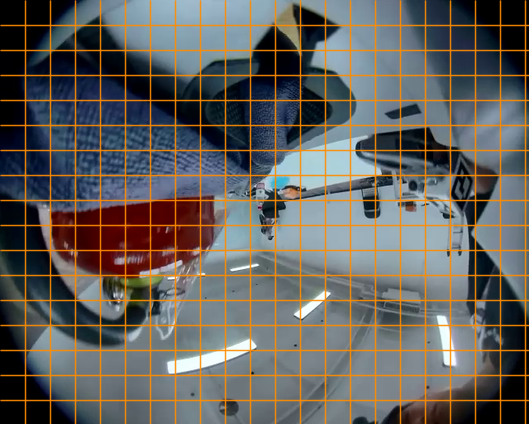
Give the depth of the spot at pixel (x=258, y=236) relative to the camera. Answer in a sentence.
It's roughly 6.405 m from the lens.
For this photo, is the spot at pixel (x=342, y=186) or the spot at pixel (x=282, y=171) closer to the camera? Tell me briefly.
Going with the spot at pixel (x=282, y=171).
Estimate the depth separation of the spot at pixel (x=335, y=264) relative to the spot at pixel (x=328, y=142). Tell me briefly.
By about 3.295 m.
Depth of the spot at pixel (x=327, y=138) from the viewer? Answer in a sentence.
The camera is 0.419 m from the spot at pixel (x=327, y=138).
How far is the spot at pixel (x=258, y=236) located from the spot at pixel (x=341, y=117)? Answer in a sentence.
My estimate is 6.494 m.
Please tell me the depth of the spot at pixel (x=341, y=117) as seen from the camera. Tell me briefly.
Depth: 0.057 m.
